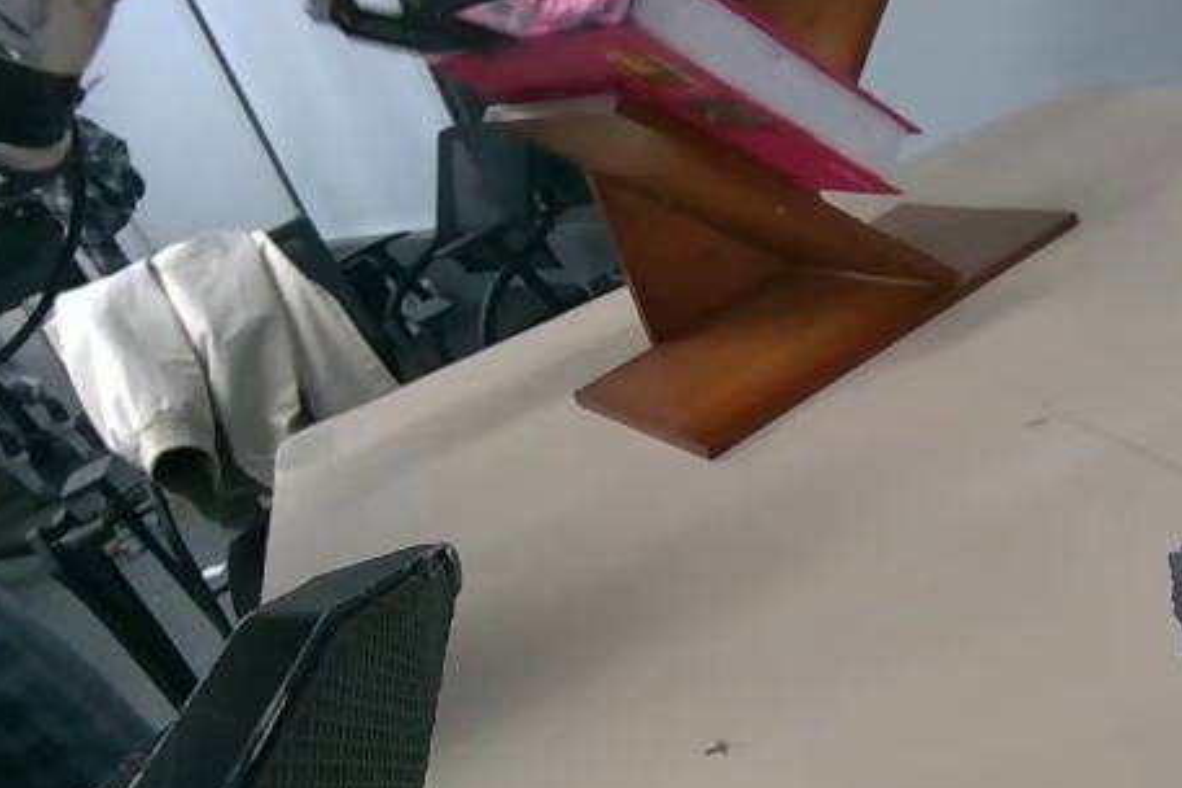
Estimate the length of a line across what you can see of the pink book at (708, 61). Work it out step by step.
Physical span ~ 19.0 cm
Opposite edges: (494, 0), (900, 117)
Span in pixels = sqrt((900 - 494)**2 + (117 - 0)**2) = 423 px
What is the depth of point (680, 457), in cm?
53.8
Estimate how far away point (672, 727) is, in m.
0.354
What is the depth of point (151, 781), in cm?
6.2
